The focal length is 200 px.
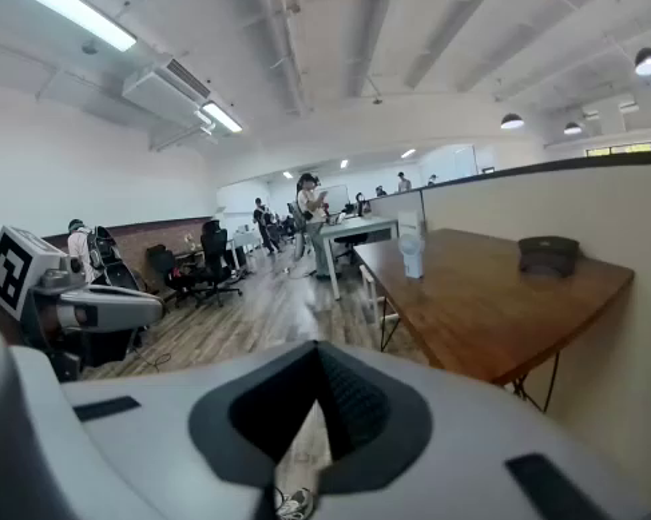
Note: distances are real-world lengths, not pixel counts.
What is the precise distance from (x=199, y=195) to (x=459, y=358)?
5.18 m

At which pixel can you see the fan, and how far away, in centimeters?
[409, 254], 54.7 centimeters

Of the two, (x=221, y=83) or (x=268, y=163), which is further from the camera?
(x=268, y=163)

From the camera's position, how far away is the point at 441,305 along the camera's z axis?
1.325 feet

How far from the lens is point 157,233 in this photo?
296.7cm

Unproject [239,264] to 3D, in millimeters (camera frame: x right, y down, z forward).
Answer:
(-2101, 122, 4739)

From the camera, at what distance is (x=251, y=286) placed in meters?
3.21

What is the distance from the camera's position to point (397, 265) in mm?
706

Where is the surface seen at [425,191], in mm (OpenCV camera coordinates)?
(706, -467, 1280)

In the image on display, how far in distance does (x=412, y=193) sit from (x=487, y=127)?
16.713 feet

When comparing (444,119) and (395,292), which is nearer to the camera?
(395,292)

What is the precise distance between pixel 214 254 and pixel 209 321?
87.4 cm

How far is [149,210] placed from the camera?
2.75 meters

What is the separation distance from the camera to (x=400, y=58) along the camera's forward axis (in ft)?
8.57

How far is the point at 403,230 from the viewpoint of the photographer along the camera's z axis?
1.64 m

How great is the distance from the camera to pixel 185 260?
3383 millimetres

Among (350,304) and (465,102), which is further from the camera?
(465,102)

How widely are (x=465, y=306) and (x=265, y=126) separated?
5.25 meters
